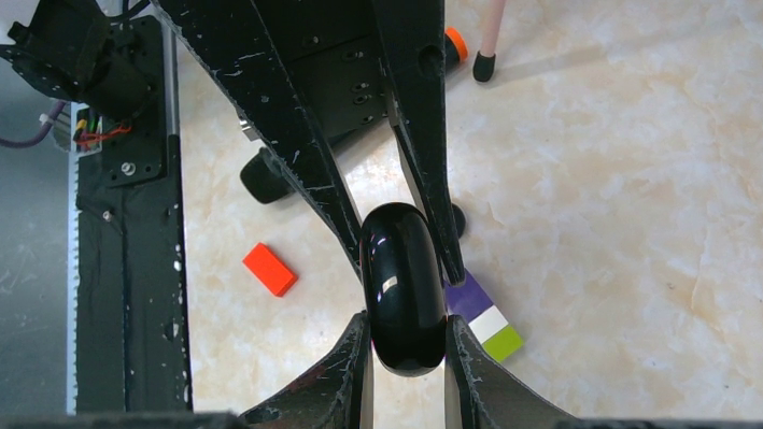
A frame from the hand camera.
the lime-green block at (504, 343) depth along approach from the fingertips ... 0.11 meters
